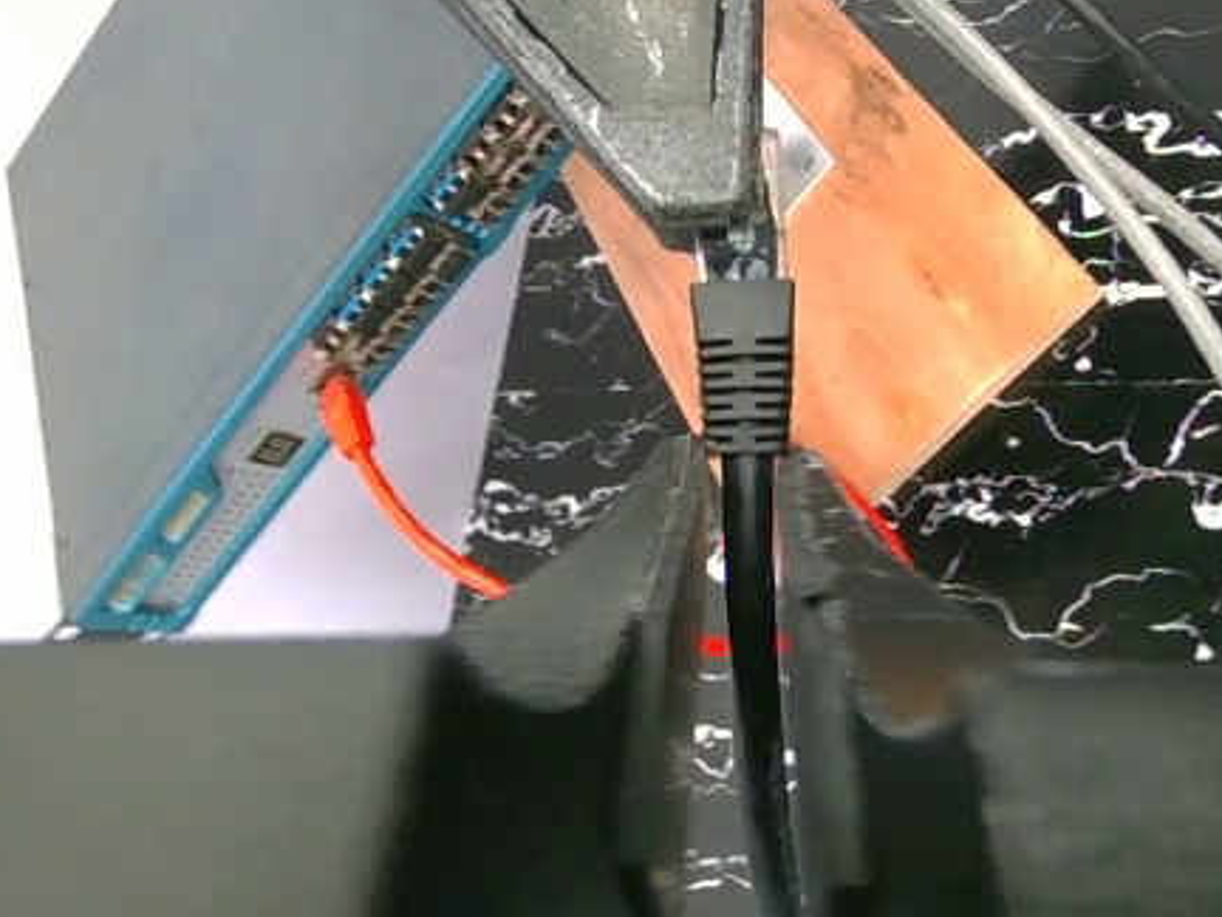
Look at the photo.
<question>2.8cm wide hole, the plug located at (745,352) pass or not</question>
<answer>Yes.</answer>
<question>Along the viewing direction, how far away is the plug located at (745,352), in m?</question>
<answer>0.136m.</answer>
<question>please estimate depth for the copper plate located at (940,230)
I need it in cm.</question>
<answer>56.8cm.</answer>
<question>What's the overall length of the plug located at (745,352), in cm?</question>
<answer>2.1cm.</answer>
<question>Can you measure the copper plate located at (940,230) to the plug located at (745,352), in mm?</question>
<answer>446mm.</answer>
